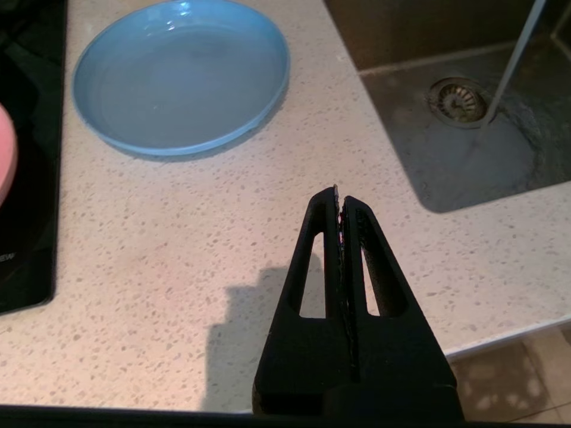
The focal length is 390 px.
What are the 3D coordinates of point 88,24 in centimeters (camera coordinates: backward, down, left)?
(-44.5, -21.7, 22.4)

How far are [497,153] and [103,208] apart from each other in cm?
55.8

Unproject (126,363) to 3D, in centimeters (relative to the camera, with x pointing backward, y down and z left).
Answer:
(-27.0, 10.6, 11.1)

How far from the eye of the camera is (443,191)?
1.845 feet

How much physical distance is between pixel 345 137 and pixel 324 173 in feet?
0.145

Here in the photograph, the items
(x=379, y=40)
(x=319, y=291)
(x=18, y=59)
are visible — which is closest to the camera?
(x=319, y=291)

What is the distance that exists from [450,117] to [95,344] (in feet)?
1.952

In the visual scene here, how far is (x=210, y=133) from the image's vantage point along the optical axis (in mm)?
351

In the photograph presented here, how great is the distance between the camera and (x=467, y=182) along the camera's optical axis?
566 millimetres

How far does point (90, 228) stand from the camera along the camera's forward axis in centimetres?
32.3

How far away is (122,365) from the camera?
0.270 meters

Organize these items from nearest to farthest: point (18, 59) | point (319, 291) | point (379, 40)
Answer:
point (319, 291) < point (18, 59) < point (379, 40)

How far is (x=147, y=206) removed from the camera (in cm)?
33.0

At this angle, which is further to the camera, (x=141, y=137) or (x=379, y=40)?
(x=379, y=40)

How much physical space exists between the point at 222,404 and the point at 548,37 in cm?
81.9

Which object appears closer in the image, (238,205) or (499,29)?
(238,205)

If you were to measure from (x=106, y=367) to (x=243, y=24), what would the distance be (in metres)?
0.338

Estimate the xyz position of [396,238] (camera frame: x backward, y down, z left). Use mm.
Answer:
(-300, 20, -88)

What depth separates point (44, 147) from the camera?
0.353 m

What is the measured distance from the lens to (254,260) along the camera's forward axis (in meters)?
0.299

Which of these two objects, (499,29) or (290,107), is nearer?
(290,107)

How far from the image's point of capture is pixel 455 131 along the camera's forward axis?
2.006ft

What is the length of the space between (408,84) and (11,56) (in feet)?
1.861
